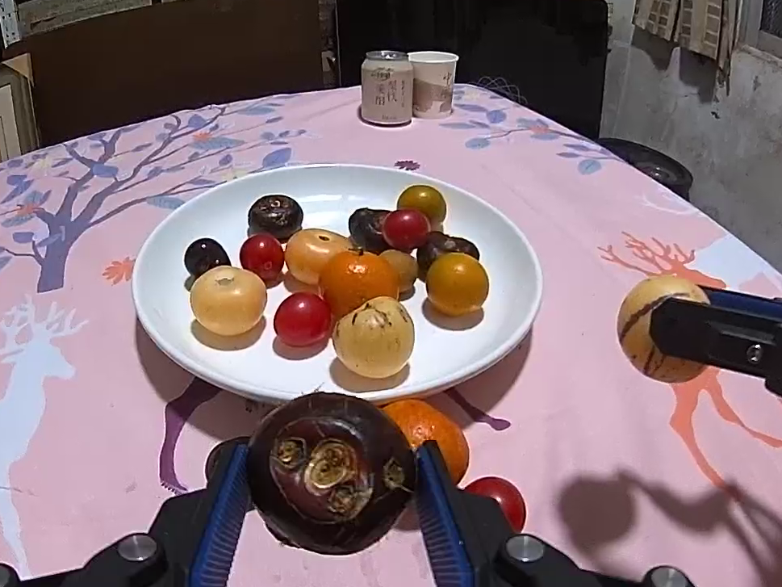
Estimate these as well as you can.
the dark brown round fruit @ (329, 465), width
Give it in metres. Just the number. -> 0.038
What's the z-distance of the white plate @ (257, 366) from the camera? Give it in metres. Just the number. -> 0.268
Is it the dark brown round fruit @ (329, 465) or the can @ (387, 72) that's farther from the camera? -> can
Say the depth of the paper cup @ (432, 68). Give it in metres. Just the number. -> 0.555
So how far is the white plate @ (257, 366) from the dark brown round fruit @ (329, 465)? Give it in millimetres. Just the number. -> 166
